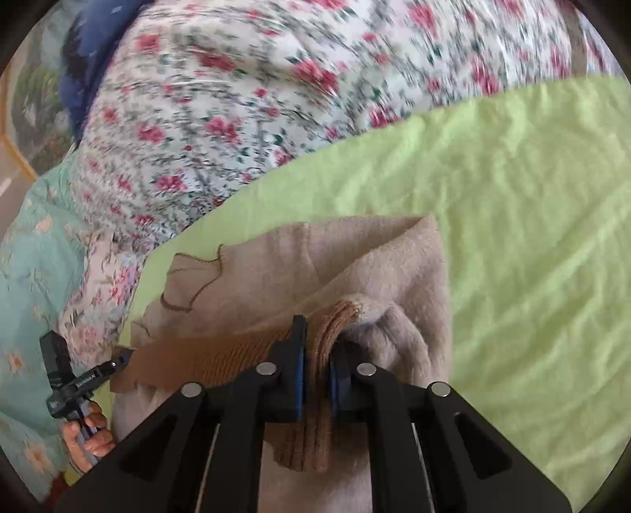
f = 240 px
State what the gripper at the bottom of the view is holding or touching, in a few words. A beige and brown knit garment
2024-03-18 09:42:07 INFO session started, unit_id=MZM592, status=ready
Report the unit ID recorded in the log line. MZM592
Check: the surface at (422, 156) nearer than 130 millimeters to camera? no
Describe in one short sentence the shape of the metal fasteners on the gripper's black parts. The metal fasteners are round.
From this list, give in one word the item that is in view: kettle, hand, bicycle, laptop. Hand
